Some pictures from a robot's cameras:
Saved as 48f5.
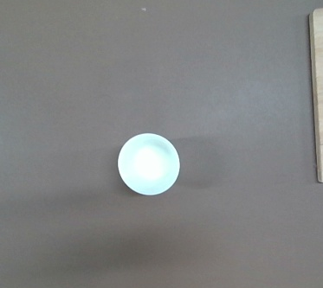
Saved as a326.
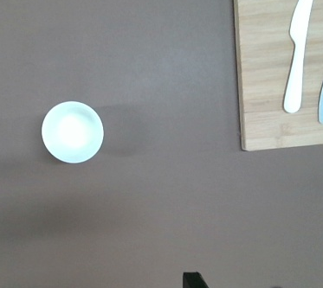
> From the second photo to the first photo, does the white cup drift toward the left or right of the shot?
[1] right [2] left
1
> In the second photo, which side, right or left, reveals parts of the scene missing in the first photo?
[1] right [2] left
1
